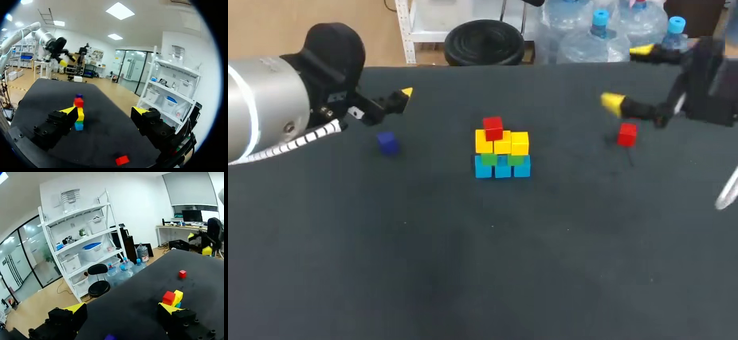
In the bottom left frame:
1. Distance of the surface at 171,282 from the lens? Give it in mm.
~418 millimetres
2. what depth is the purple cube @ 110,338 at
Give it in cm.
~22.9 centimetres
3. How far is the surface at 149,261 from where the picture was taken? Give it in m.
~2.164 metres
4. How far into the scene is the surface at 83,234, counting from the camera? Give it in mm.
~1506 millimetres
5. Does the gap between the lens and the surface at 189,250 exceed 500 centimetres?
Nope
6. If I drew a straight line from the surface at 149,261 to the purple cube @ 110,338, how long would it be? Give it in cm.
~213.6 centimetres
